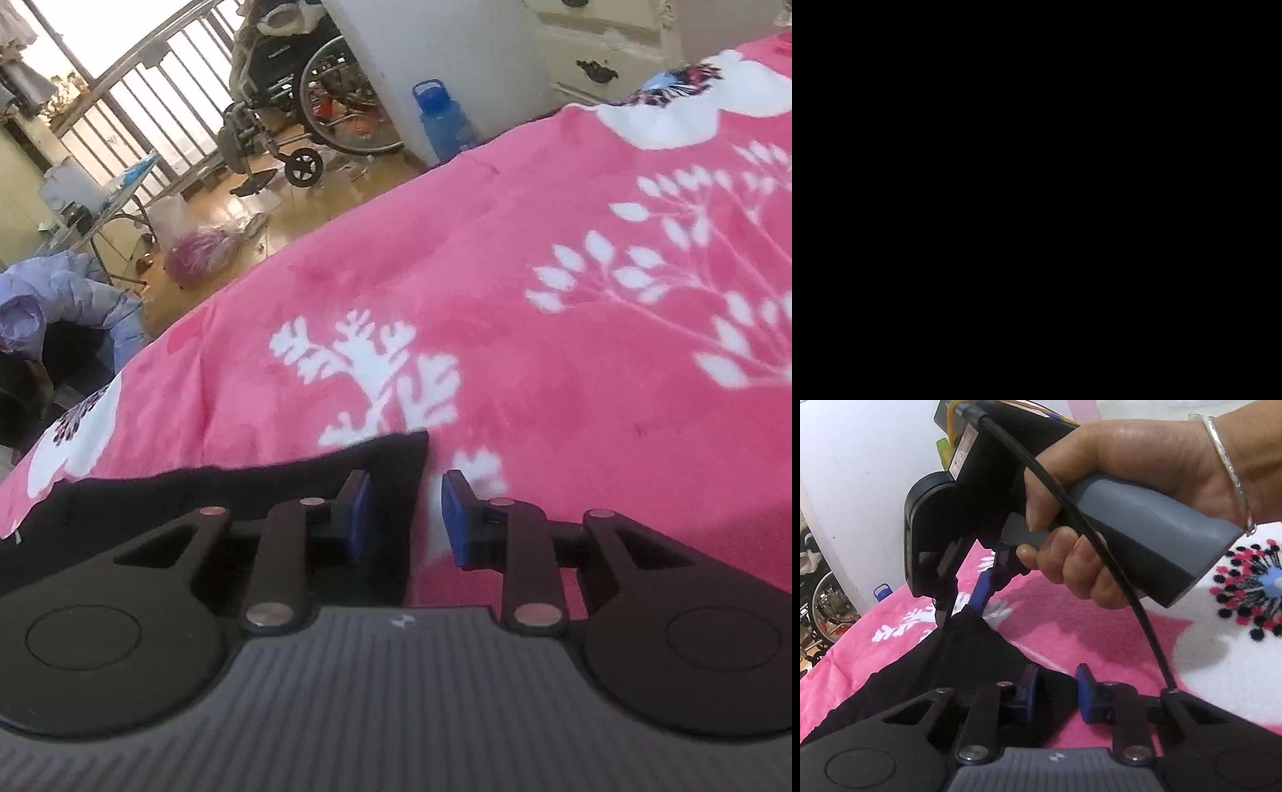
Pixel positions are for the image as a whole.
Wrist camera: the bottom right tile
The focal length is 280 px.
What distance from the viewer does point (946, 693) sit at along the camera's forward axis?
0.092 m

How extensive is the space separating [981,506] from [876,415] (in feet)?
4.369

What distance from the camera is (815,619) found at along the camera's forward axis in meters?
1.186

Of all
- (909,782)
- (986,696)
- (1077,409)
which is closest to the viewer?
(909,782)

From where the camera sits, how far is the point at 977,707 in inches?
3.32

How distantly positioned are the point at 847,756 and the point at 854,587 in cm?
124.0

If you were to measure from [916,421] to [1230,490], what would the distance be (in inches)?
55.91

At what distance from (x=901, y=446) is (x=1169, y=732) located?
1.414 meters

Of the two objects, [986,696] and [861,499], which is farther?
[861,499]

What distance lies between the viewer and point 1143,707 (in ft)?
0.268

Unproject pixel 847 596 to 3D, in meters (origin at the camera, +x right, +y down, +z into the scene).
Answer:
(-0.924, -0.013, 1.094)

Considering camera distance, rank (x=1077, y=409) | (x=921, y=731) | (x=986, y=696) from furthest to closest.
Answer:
(x=1077, y=409)
(x=986, y=696)
(x=921, y=731)

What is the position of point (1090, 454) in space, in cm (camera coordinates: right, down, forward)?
(2.0, -6.0, 10.7)

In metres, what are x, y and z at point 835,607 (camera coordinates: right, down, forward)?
(-1.290, 0.058, 1.399)

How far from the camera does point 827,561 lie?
1.013m

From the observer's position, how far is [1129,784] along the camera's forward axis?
0.045 metres

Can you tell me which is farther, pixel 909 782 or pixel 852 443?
pixel 852 443

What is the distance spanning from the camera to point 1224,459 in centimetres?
8.7

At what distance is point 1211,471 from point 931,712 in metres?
0.138

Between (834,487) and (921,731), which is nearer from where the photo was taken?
(921,731)

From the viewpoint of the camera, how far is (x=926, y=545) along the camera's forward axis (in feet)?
0.474

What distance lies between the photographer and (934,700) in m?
0.086

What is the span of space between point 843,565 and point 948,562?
1141mm
